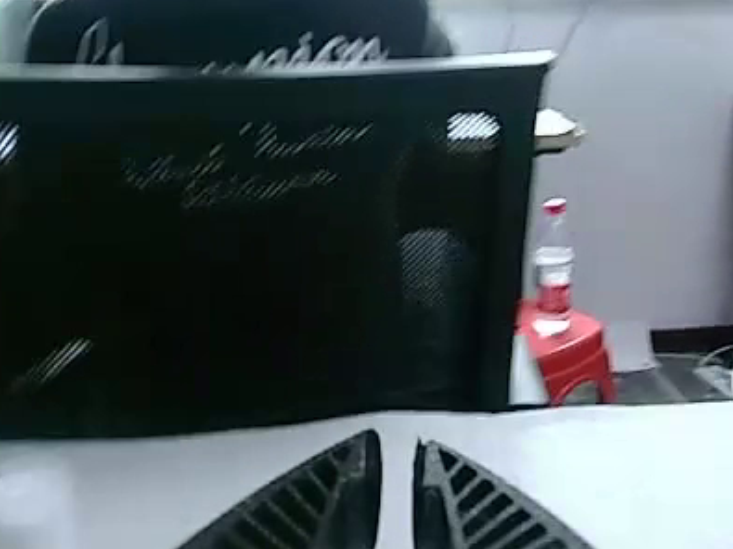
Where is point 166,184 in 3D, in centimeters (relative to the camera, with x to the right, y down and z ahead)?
(-12.8, -5.8, 55.7)

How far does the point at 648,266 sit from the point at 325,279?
79.63 inches

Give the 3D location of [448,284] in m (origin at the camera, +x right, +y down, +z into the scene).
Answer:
(0.060, 0.007, 0.611)

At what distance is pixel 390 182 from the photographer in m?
0.56

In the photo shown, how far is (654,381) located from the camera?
2296 millimetres

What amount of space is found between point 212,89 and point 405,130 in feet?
0.39

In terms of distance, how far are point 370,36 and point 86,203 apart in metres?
0.37

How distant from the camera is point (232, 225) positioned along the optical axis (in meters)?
0.58

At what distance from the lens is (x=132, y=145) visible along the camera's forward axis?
538mm

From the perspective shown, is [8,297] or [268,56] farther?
[268,56]

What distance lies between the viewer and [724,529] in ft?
1.32

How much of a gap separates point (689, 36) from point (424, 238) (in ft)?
6.45

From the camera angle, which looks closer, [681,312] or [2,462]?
[2,462]

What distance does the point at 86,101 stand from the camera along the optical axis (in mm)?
522

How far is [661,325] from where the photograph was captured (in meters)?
2.48

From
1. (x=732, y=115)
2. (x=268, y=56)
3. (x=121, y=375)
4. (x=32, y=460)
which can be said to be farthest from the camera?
(x=732, y=115)

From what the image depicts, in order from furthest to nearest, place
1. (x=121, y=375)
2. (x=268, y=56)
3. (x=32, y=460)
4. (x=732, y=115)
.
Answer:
(x=732, y=115) → (x=268, y=56) → (x=121, y=375) → (x=32, y=460)

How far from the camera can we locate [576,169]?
7.725 ft

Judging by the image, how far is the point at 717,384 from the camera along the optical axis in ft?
7.42

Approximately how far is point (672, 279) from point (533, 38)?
2.675 feet

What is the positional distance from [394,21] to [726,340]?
1999mm

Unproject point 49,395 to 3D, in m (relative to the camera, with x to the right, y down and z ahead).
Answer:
(-0.238, 0.092, 0.650)

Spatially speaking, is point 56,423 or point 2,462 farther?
point 56,423
